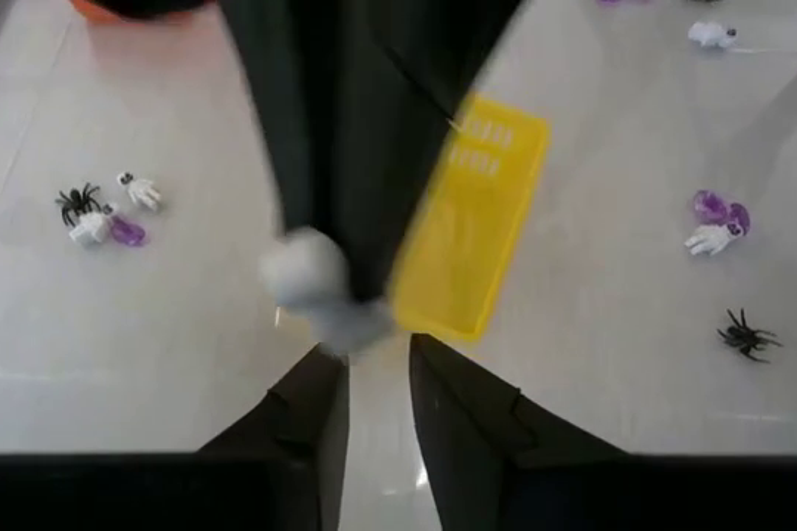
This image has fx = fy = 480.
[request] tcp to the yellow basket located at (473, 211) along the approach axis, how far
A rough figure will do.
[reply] approx. 9 inches
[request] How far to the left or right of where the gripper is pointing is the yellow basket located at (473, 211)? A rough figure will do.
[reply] 3 inches right
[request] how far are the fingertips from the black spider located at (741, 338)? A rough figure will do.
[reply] approx. 12 inches
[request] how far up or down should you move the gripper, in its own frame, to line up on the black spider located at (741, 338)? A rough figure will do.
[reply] 3 inches down
